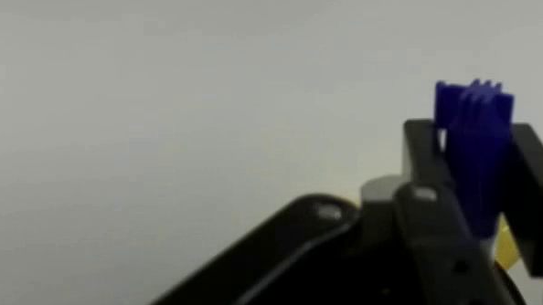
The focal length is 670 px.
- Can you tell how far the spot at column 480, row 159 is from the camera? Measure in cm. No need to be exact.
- I'd say 15 centimeters.
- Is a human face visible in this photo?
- No, there is none.
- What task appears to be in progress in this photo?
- A dark blue object with a ridged end is being grasped and held.
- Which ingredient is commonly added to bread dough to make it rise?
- Yeast
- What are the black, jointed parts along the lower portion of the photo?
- Parts of a gripper
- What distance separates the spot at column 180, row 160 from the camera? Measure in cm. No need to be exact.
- The depth is 28 centimeters.
